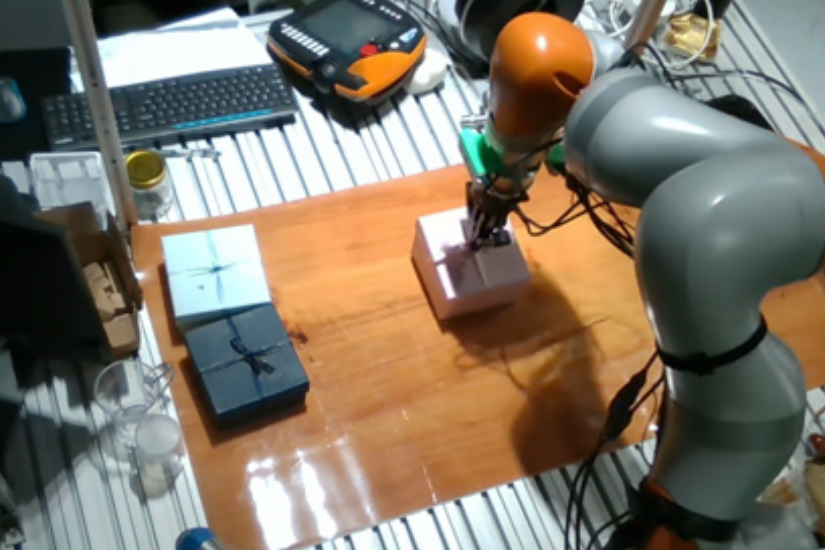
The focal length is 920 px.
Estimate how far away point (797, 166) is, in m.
0.84
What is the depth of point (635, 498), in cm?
100.3
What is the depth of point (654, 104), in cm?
95.9
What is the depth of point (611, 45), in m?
1.15
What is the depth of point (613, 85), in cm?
99.5
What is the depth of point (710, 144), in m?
0.93
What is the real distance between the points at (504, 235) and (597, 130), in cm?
40.9
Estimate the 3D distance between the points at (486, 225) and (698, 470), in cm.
60.0
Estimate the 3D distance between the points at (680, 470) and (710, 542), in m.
0.08
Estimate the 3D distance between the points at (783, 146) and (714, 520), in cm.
37.3
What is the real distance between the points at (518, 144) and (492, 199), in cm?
13.7
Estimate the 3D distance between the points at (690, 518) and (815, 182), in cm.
34.9
